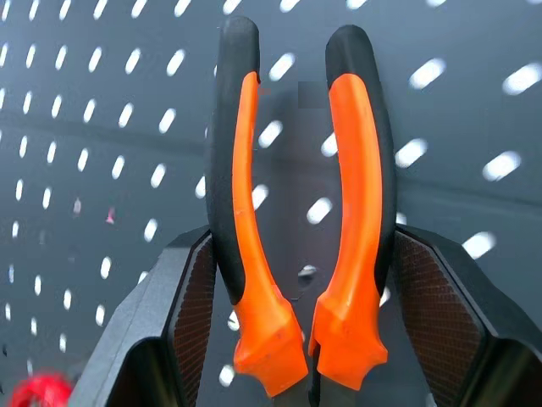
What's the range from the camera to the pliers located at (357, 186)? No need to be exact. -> 9 centimeters
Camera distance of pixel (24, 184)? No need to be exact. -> 18 centimeters
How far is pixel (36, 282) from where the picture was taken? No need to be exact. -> 18 centimeters
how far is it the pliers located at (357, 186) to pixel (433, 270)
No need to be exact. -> 3 centimeters
